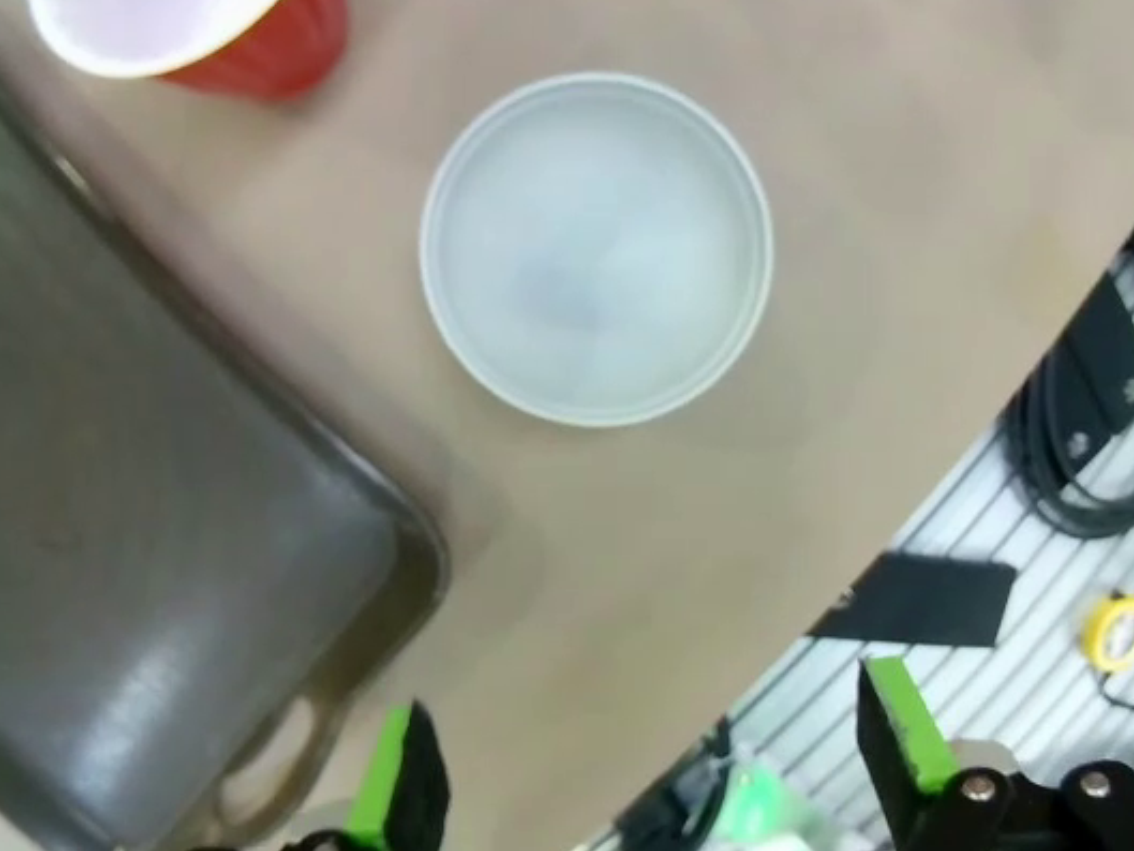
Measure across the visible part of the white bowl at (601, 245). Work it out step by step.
Real size ≈ 12.4 cm
Edge pixels: (597, 73), (597, 425)
Size in pixels = 425 − 73 = 352 px
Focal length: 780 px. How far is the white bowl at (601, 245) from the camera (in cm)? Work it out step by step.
Depth = focal length × real size / size in pixels = 780 × 12.4 / 352 = 27.5 cm
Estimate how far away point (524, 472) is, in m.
0.294
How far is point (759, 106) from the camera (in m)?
0.289
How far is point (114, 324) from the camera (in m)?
0.265
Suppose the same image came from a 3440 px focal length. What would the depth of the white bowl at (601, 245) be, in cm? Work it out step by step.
Depth = focal length × real size / size in pixels = 3440 × 12.4 / 352 = 121.2 cm
